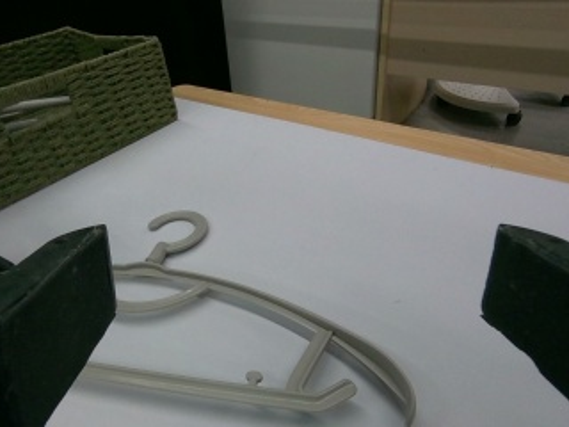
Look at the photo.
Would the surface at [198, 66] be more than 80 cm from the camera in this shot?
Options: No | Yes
Yes
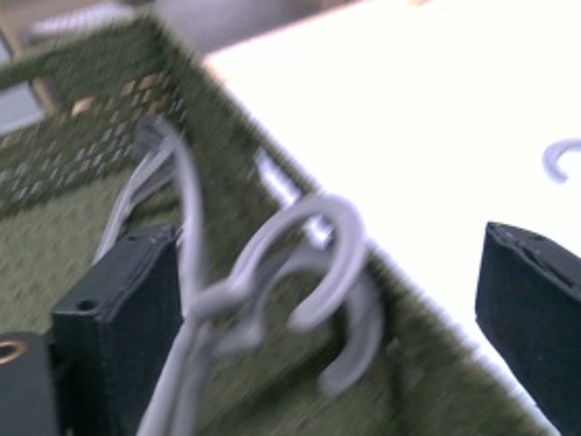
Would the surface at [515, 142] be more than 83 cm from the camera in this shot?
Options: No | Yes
No
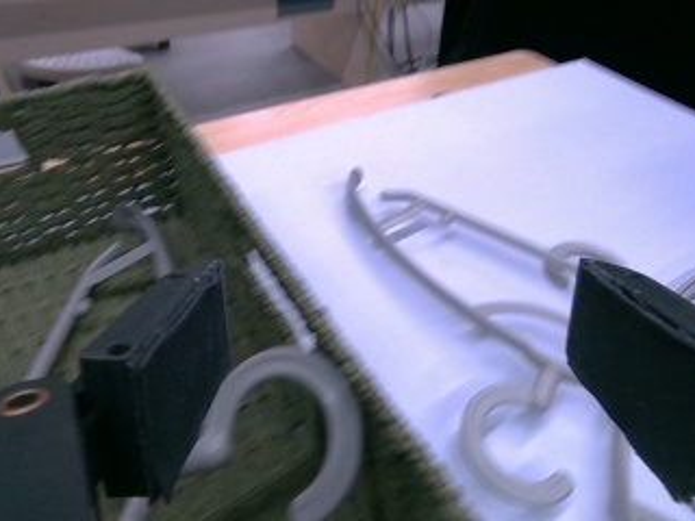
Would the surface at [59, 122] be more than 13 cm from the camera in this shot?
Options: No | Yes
Yes
